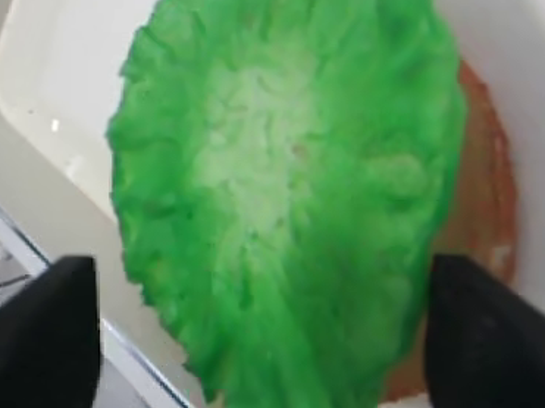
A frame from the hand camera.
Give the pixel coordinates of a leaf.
(282, 163)
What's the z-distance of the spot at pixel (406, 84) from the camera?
roughly 12 centimeters
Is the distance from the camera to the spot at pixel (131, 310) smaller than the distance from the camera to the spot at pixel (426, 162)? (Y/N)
N
